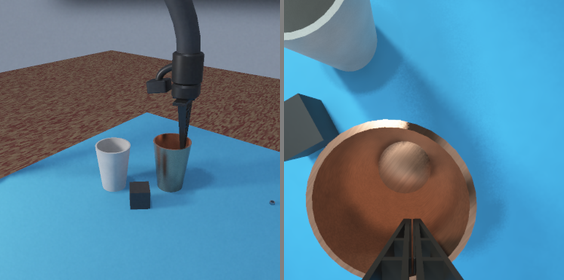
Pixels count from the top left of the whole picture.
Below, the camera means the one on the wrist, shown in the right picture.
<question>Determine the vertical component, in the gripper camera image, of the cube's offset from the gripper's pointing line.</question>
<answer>2.3 in up</answer>
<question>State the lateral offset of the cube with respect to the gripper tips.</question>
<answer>3.4 in to the left</answer>
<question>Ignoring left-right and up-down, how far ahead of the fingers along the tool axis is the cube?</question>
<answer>1.7 in</answer>
